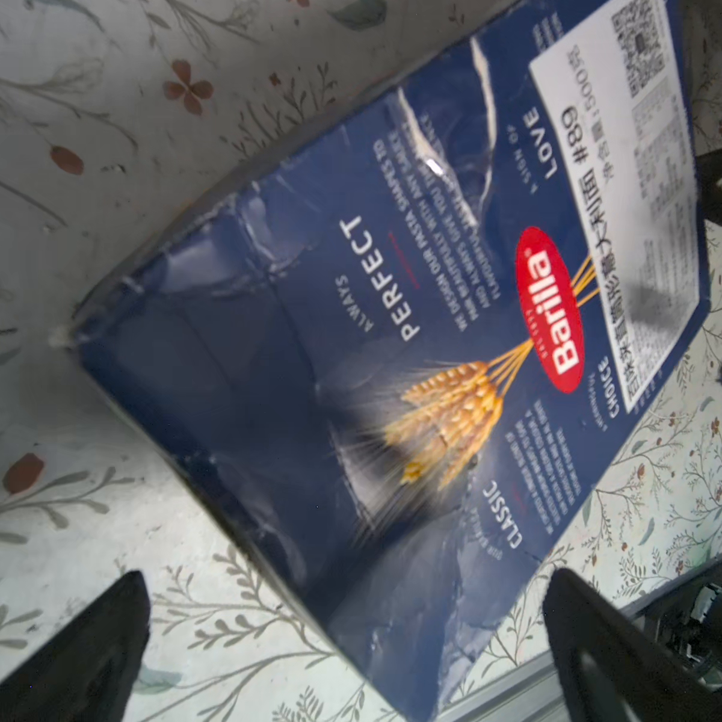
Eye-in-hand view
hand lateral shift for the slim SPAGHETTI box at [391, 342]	Right 11 mm.
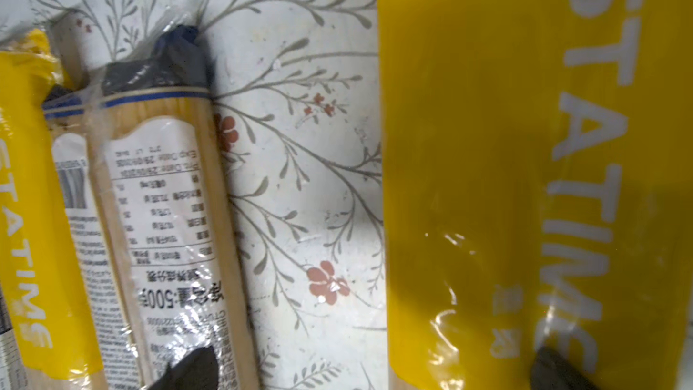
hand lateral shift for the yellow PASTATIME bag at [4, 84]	Left 163 mm.
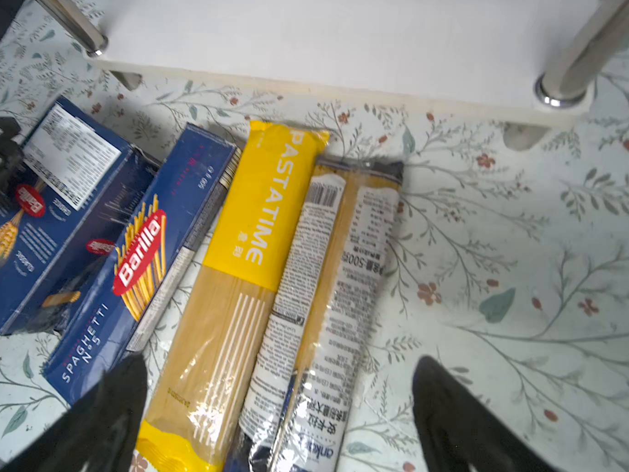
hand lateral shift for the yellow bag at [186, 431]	Left 71 mm.
